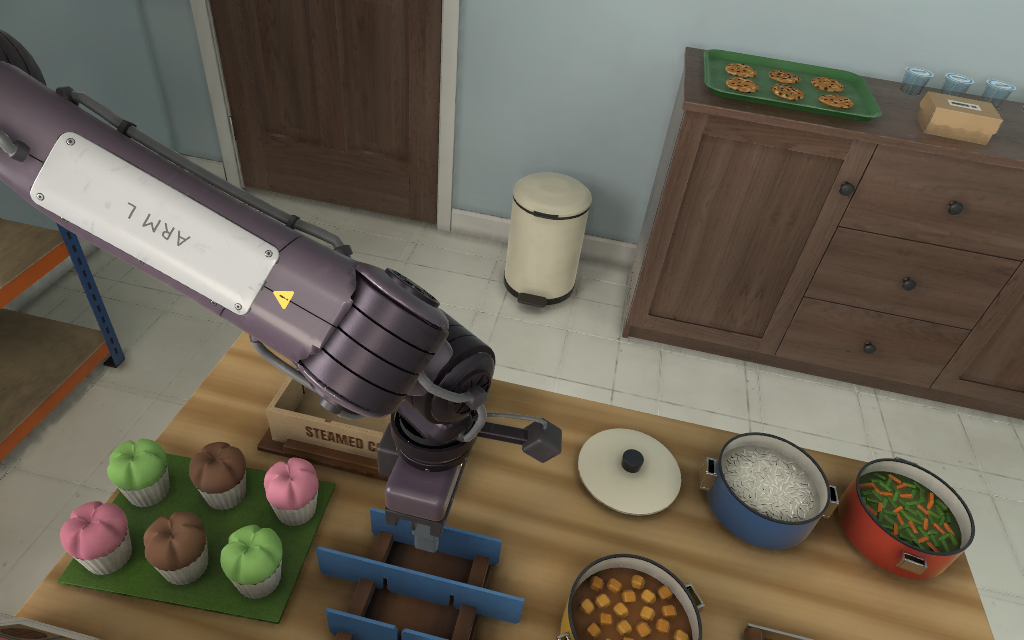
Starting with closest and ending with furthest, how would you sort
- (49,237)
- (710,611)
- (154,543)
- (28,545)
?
(154,543) → (710,611) → (28,545) → (49,237)

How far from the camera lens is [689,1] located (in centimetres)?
186.3

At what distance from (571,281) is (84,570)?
176.6 cm

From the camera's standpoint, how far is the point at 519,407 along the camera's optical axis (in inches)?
31.89

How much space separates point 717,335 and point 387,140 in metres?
1.306

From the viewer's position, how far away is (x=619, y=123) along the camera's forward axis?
2.126 metres

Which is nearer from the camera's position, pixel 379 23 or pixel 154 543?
pixel 154 543

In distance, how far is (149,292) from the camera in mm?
2094

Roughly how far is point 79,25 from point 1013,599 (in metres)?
2.955

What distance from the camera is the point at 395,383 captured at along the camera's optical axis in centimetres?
39.5

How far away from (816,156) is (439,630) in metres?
1.491

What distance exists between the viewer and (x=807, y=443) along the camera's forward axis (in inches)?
73.94

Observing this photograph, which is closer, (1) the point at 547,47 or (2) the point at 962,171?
(2) the point at 962,171

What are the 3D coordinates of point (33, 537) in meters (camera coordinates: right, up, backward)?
(-1.049, -0.477, -1.457)

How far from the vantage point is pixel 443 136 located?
2271mm

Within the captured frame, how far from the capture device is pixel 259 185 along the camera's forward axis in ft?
8.477

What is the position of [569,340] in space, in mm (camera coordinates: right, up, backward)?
(183, -65, -2111)

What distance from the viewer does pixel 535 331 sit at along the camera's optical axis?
6.983 ft

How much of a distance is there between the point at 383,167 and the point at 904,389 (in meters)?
1.884

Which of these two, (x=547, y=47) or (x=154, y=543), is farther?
(x=547, y=47)

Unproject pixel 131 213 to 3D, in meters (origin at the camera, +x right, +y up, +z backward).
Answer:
(-0.210, 0.059, -0.367)

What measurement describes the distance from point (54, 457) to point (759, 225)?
1.879m

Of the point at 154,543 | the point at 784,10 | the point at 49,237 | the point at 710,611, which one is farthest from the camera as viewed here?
the point at 784,10
